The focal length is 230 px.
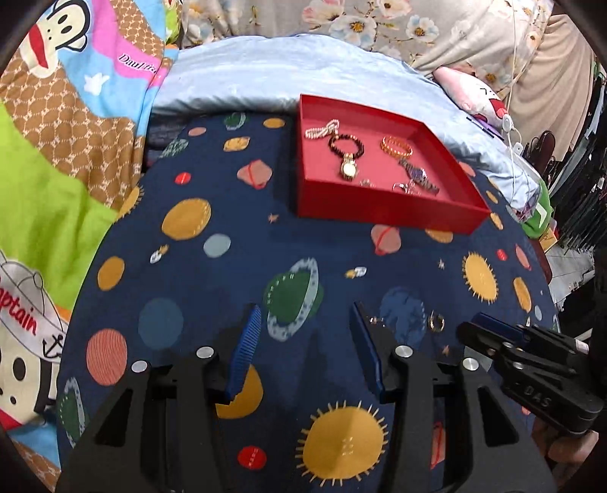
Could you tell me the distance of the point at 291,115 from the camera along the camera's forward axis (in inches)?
14.49

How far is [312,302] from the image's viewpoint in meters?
0.18

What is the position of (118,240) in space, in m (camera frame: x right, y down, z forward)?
(-0.187, -0.006, 0.181)

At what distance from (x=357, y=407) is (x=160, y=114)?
19.54 inches

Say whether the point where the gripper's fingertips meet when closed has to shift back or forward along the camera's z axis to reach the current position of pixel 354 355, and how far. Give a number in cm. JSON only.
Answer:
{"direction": "forward", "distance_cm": 3.0}

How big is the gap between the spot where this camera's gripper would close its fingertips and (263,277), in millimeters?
66

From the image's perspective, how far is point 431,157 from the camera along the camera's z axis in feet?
1.13

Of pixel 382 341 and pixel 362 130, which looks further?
pixel 362 130

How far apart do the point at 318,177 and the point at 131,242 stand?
0.725 feet

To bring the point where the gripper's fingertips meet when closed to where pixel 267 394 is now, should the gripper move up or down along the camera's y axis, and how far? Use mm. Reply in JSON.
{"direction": "down", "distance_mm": 67}

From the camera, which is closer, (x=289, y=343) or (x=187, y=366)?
(x=187, y=366)

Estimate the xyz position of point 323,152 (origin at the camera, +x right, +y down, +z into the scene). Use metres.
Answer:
(0.027, -0.130, 0.306)

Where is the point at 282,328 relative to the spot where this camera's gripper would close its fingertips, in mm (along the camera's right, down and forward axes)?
(-16, 26, 35)

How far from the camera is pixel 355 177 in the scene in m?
0.28

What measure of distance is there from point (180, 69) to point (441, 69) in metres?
1.15

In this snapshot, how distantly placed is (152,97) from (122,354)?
0.42 m

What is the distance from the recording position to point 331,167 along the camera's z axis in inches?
11.37

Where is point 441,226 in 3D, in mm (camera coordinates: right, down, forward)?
(166, -24, 245)

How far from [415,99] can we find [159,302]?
0.76 m

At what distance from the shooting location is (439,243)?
242 millimetres

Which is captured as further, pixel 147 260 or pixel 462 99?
pixel 462 99

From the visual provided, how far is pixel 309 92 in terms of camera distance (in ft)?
1.20

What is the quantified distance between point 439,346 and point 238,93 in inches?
17.78

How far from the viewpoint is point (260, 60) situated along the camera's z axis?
49.4 centimetres

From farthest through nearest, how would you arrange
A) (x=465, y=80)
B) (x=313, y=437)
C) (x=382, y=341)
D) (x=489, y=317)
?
(x=465, y=80), (x=489, y=317), (x=313, y=437), (x=382, y=341)

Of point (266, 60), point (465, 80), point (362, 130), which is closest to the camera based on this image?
point (362, 130)

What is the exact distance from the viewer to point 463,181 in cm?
27.3
